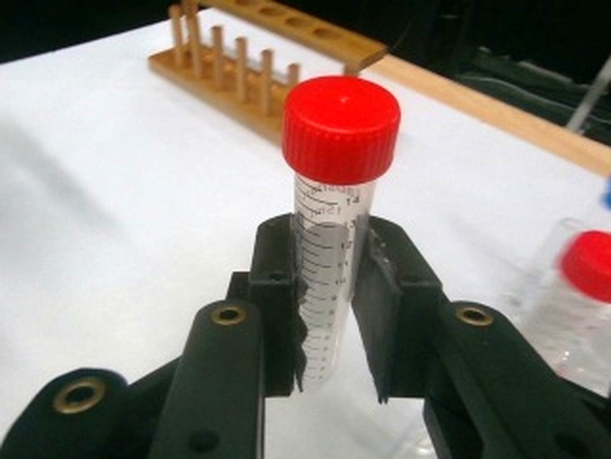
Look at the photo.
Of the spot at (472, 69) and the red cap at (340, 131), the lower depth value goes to the red cap at (340, 131).
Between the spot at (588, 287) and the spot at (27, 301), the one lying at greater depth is the spot at (27, 301).
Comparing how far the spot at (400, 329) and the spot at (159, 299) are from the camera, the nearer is the spot at (400, 329).
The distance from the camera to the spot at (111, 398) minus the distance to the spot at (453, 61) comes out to -149 cm.
